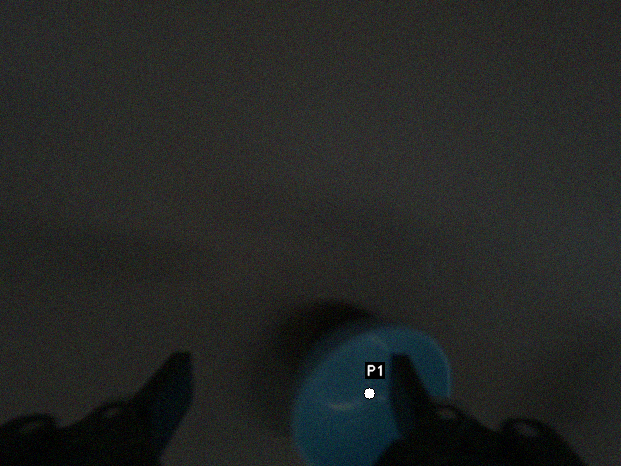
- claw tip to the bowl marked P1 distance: 7.0 in
